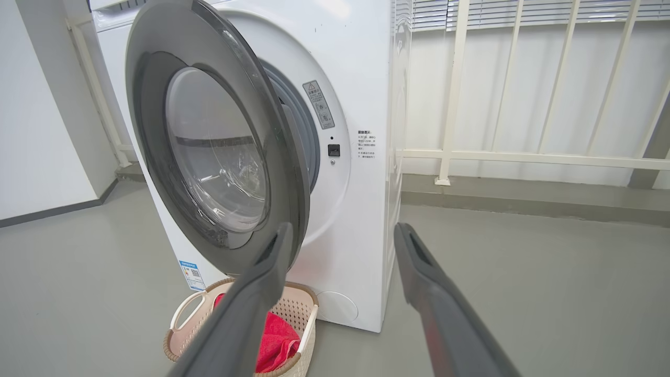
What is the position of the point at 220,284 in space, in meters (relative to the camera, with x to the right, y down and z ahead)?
(-0.285, 0.186, 0.641)

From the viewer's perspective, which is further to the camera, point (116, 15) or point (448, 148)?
point (448, 148)

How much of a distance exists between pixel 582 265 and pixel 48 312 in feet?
5.71

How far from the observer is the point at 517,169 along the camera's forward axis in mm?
1277

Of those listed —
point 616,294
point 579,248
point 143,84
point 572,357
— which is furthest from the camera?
point 579,248

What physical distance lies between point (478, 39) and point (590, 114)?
0.58 meters

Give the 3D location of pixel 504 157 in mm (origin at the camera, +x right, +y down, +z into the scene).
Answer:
(810, -249, 1195)

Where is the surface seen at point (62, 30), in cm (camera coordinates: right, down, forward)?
(-153.0, -101.5, 133.9)

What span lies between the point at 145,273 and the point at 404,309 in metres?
0.92

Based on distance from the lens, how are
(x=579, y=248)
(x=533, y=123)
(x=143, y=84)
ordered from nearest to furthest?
(x=143, y=84), (x=579, y=248), (x=533, y=123)

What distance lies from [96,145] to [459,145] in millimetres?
2150

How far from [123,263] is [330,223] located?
96.8cm

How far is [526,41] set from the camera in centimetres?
101.7

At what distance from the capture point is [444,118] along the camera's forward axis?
1.23 m

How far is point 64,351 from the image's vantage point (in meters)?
0.64

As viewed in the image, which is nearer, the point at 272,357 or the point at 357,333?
the point at 272,357

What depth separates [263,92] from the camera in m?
0.28

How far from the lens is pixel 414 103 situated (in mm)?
1239

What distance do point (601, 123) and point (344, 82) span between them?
1.24 m

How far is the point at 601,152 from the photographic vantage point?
1.09 metres

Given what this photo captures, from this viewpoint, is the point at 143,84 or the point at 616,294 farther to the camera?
the point at 616,294

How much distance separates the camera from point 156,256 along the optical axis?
1.03 m

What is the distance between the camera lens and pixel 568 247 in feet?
2.97
